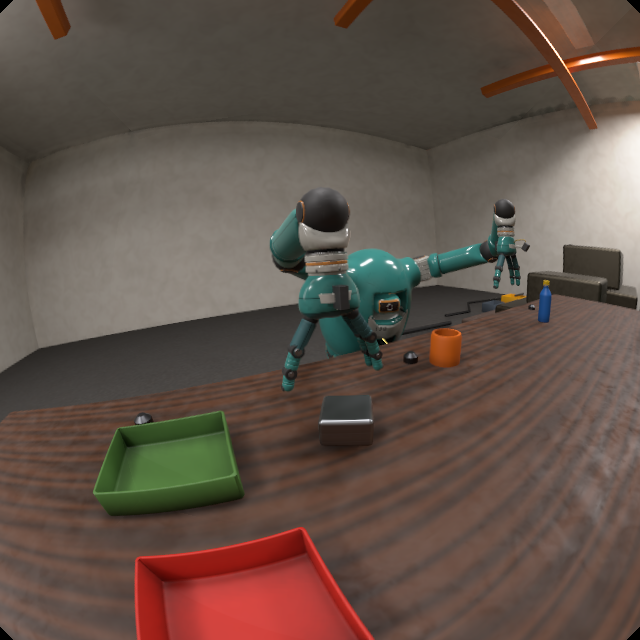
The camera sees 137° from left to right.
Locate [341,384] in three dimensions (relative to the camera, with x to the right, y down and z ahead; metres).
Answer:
(0.052, 0.156, 0.634)

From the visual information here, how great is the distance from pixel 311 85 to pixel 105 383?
253.55 inches

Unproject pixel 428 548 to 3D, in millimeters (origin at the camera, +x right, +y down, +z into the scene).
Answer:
(121, 254, 203)

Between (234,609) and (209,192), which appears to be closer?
(234,609)

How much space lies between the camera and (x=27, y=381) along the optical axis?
2317 mm

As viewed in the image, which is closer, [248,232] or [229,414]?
[229,414]

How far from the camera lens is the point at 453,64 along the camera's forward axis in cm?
294.4

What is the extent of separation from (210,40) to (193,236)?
427.6 centimetres

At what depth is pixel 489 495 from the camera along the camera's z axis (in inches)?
9.93

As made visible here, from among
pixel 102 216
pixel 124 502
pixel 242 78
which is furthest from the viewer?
pixel 102 216

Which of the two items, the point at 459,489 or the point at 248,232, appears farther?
the point at 248,232

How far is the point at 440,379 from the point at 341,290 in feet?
1.38

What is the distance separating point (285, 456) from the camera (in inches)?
15.49

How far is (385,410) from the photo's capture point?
50.4cm

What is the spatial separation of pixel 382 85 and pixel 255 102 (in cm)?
285.2

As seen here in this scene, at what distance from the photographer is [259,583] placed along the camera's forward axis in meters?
0.17

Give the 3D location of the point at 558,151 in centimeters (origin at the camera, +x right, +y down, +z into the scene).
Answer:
(584.8, -413.2, 371.4)

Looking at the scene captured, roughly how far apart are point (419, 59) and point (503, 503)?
6.00 meters

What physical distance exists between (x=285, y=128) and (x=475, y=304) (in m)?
6.51

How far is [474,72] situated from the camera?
118.67 inches

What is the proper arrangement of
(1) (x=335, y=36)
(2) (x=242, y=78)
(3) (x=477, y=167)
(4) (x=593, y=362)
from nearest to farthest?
(4) (x=593, y=362)
(1) (x=335, y=36)
(2) (x=242, y=78)
(3) (x=477, y=167)

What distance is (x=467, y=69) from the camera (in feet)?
9.79

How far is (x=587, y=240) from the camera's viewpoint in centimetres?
377.5
